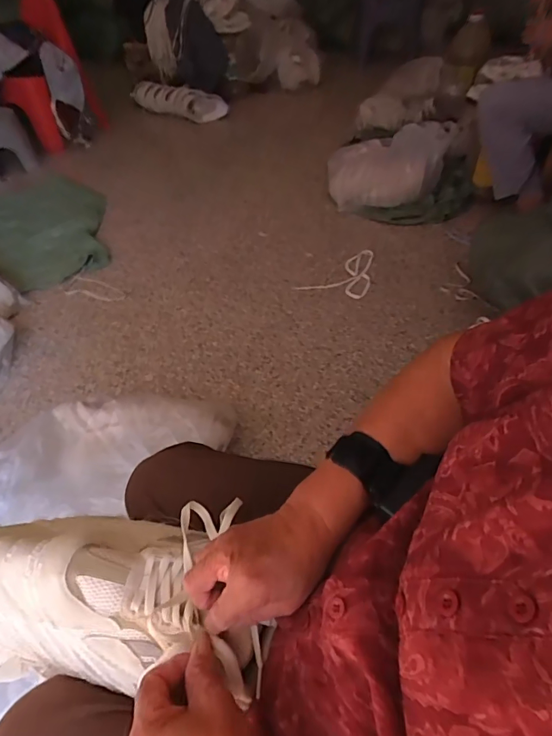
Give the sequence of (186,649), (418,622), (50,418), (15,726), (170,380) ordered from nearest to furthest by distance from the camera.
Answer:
(418,622)
(186,649)
(15,726)
(50,418)
(170,380)

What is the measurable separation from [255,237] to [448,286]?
2.244 feet

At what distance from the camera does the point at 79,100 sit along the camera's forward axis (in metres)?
2.121

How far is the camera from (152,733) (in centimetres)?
26.5

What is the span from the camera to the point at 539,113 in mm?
1168

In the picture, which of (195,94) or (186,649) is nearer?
(186,649)

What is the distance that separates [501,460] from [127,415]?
80.1 centimetres

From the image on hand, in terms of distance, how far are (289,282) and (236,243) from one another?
309 mm

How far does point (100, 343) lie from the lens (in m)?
1.300

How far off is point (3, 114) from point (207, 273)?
4.914 ft

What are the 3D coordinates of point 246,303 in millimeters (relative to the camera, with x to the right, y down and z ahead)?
(-90, -196, 1324)

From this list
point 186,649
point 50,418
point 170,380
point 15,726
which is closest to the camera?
point 186,649

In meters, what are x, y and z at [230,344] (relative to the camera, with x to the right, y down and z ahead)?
(-0.133, -0.068, 1.258)

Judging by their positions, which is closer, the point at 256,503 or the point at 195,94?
the point at 256,503

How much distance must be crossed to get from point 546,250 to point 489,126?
0.547 metres

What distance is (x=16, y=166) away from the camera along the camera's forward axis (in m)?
2.082

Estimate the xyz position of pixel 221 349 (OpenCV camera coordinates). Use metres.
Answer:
(-0.155, -0.052, 1.253)

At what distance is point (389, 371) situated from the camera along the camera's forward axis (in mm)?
1142

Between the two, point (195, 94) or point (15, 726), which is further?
point (195, 94)

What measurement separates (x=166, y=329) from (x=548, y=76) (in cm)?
123.1

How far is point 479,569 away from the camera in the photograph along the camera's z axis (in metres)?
0.227

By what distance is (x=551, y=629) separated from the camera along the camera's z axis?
0.187 m

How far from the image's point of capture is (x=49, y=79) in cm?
213.2
